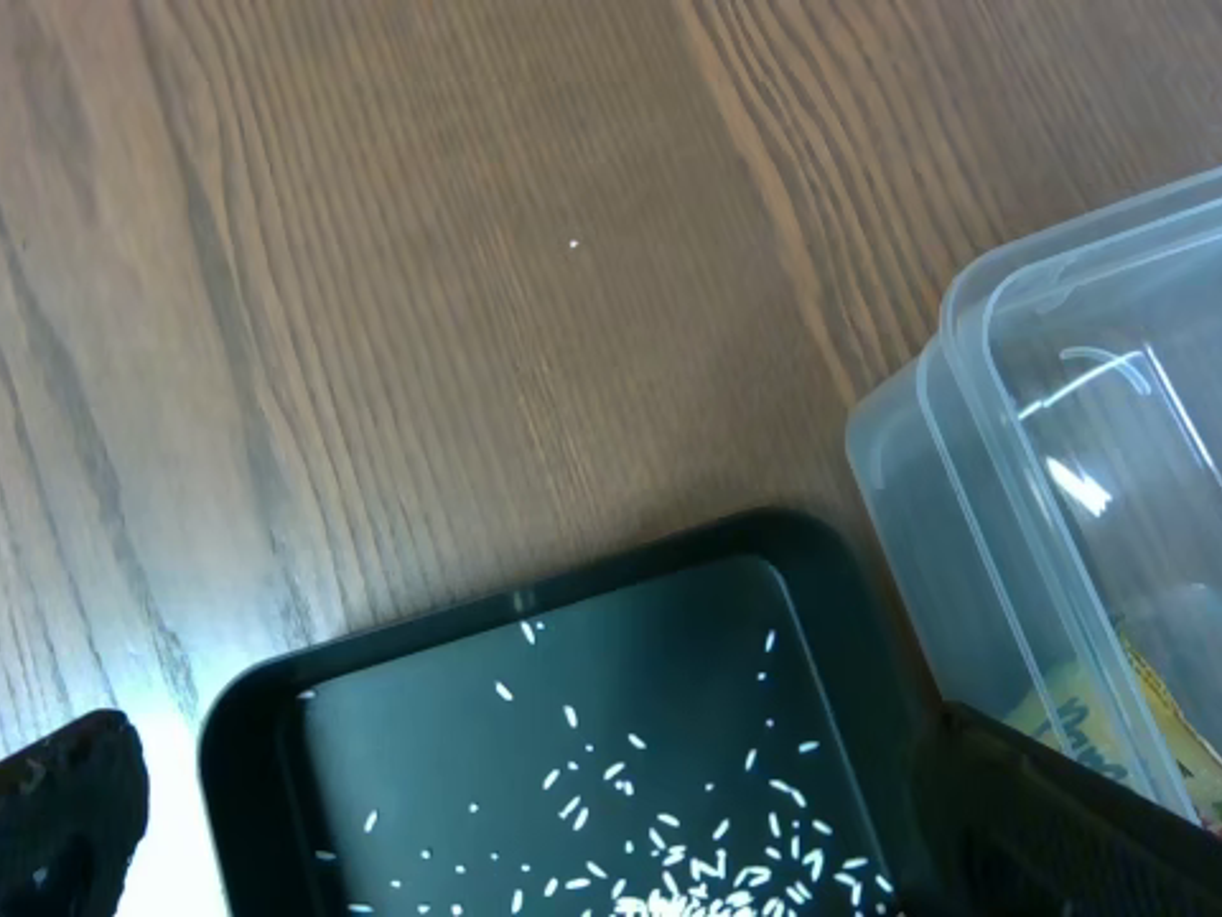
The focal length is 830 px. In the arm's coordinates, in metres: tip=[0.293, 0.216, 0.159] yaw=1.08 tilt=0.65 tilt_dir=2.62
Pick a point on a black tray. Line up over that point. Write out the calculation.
Black tray: at (462, 676)
Spot straight below the gripper: (503, 674)
Error right in the image ≈ -0.012 m
Error up in the image ≈ -0.001 m
Image right, in the arm's axes = (cos(yaw), sin(yaw)) = (cos(1.08), sin(1.08)) = (0.471, 0.882)
Image up, in the arm's axes = (-sin(yaw), cos(yaw)) = (-0.882, 0.471)
Move = error right × image right + error up × image up = -0.012 × (0.471, 0.882) + (-0.001) × (-0.882, 0.471) = (-0.005, -0.011) m
Target = tip + move = (0.293, 0.216) + (-0.005, -0.011) = (0.288, 0.205) m
Length of the move = √((-0.005)² + (-0.011)²) = 0.012 m
Lined up to begin with (within 0.02 m)? 0.012 < 0.02, so yes
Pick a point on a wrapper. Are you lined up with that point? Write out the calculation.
Wrapper: at (1126, 727)
Spot straight below the gripper: (503, 674)
Error right in the image ≈ 0.126 m
Error up in the image ≈ -0.004 m
Image right, in the arm's axes = (cos(yaw), sin(yaw)) = (cos(1.08), sin(1.08)) = (0.471, 0.882)
Image up, in the arm's axes = (-sin(yaw), cos(yaw)) = (-0.882, 0.471)
Move = error right × image right + error up × image up = 0.126 × (0.471, 0.882) + (-0.004) × (-0.882, 0.471) = (0.063, 0.109) m
Target = tip + move = (0.293, 0.216) + (0.063, 0.109) = (0.356, 0.325) m
Length of the move = √(0.063² + 0.109²) = 0.126 m
Lined up (within 0.02 m)? 0.126 ≥ 0.02, so no
